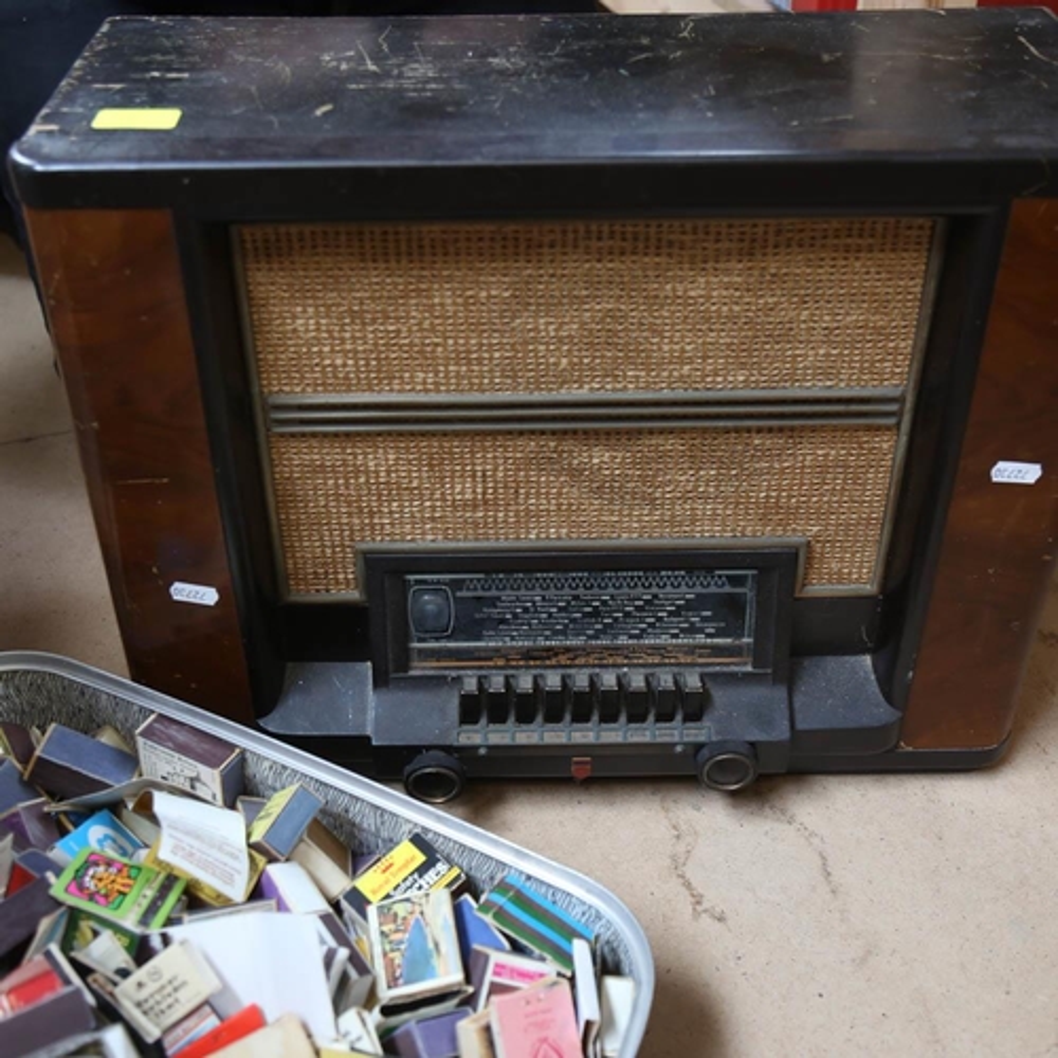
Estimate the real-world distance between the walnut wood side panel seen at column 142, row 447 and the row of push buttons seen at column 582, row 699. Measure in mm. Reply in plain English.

Roughly 273 millimetres.

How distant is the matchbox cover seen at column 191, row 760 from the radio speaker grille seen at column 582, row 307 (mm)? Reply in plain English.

I get 304 millimetres.

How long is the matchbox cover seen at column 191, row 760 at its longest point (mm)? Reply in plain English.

I'd put the matchbox cover seen at column 191, row 760 at 61 millimetres.

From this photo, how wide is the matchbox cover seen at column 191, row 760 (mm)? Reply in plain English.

30 millimetres, roughly.

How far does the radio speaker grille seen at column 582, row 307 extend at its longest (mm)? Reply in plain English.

I'd guess 322 millimetres.

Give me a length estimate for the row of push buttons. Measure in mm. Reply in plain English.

Roughly 132 millimetres.

